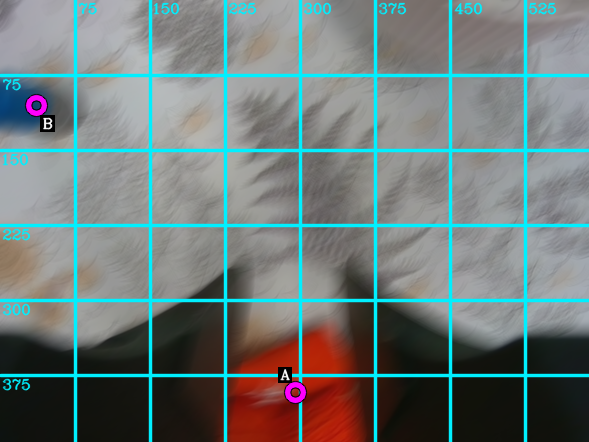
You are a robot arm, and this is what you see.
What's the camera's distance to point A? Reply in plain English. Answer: Around 247 mm.
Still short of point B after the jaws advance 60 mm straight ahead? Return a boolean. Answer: True
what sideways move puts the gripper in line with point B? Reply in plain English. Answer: Something like 136 mm to the left.
